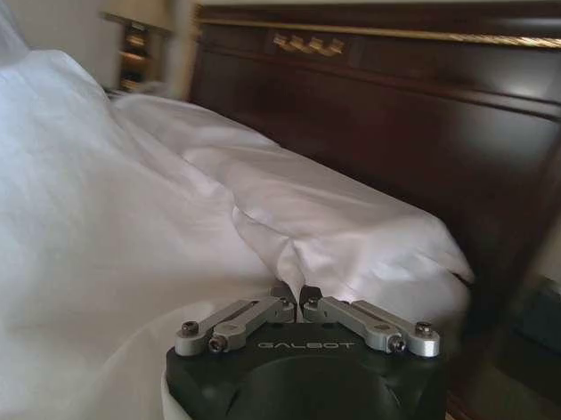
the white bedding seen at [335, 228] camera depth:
66 centimeters
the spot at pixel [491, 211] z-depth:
83 centimeters
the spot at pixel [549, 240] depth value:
75 centimeters
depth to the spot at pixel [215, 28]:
178 centimeters
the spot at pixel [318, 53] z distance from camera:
124 centimeters
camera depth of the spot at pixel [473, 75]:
86 centimeters
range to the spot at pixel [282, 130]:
142 centimeters
